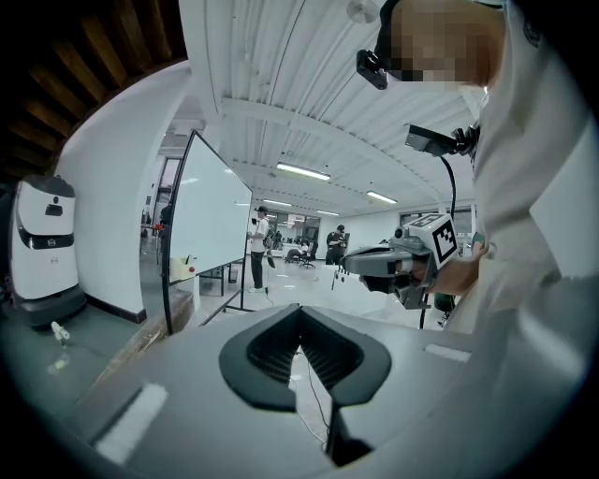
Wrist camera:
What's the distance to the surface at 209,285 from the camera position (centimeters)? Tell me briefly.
The surface at 209,285 appears at a camera distance of 250.9 centimeters.
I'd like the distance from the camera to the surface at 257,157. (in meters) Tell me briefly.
Along the camera's viewing axis, the surface at 257,157 is 3.010 meters out.
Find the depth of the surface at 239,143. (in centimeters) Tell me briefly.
The surface at 239,143 sits 244.2 centimeters from the camera.
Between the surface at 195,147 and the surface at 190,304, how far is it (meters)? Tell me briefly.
The 3D distance between the surface at 190,304 and the surface at 195,147 comes to 1.760 meters.
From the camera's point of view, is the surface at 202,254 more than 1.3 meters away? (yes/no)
no
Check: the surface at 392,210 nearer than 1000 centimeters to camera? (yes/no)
yes
